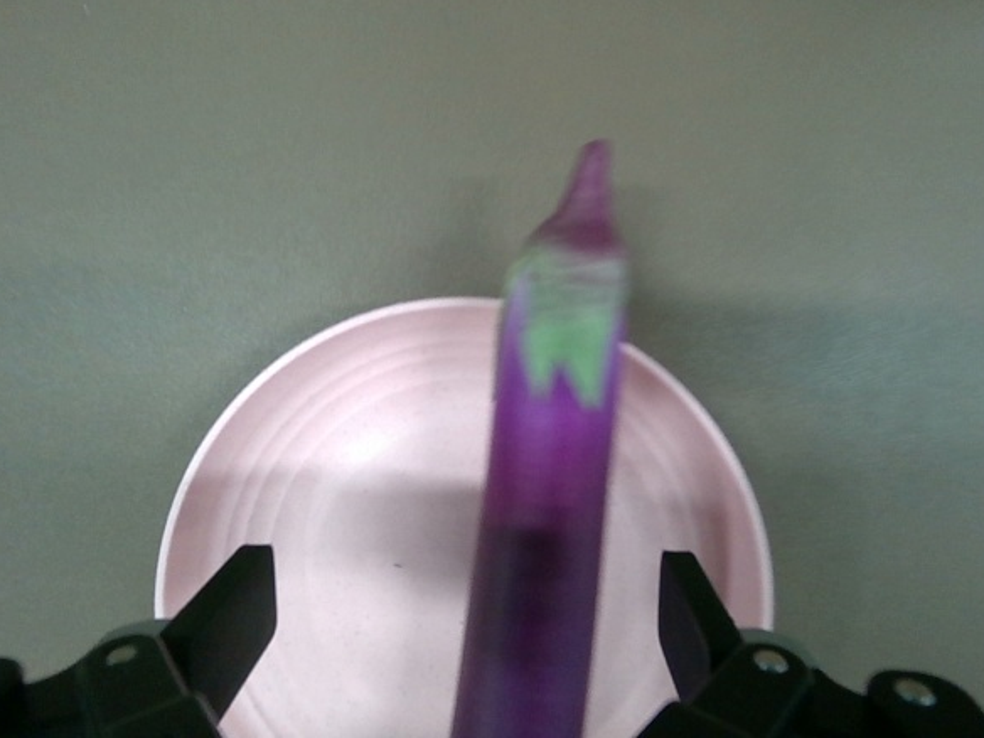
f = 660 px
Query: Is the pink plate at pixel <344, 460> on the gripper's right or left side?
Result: Left, that's it.
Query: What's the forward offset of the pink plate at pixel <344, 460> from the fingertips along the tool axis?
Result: About 6.6 cm, forward only.
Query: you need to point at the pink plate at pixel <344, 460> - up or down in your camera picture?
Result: Move the hand up.
